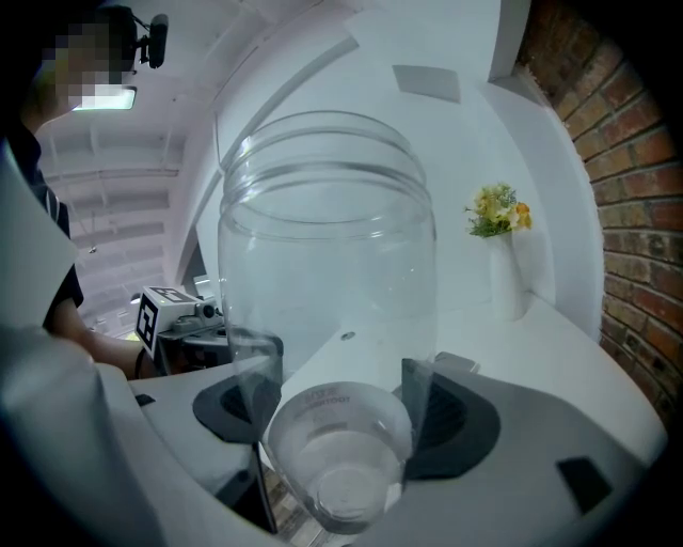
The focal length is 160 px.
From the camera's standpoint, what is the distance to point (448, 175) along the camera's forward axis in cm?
42.6

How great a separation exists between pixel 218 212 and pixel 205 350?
5.119 ft

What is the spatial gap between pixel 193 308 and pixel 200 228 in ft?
6.787

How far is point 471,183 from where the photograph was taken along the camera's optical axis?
39.5 cm

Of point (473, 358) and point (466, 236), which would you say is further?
point (466, 236)

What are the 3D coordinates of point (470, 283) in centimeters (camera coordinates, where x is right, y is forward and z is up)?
(44.2, 46.9, -2.8)

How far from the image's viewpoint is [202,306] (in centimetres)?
17.3

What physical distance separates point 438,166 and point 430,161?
30 mm

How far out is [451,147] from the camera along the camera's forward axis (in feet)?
1.284

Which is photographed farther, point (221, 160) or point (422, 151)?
point (221, 160)

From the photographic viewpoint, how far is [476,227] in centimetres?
33.9

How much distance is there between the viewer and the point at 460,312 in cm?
47.8

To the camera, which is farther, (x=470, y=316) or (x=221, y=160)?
(x=221, y=160)

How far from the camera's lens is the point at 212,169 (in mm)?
1037

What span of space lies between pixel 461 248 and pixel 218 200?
5.695 ft

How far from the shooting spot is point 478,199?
0.300 metres

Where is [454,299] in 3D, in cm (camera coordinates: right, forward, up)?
(40.5, 50.8, -8.7)
